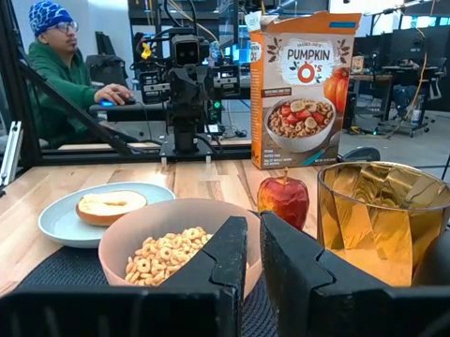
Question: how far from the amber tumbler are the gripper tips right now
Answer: The separation between the fingertips and the amber tumbler measures 11.3 centimeters.

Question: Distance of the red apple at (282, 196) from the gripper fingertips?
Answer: The gap between the jaw tips and the red apple at (282, 196) is about 28.3 centimeters.

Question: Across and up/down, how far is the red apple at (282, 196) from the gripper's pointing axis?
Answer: The sideways and vertical offset from the gripper's axis to the red apple at (282, 196) is 5.9 centimeters to the right and 11.1 centimeters down.

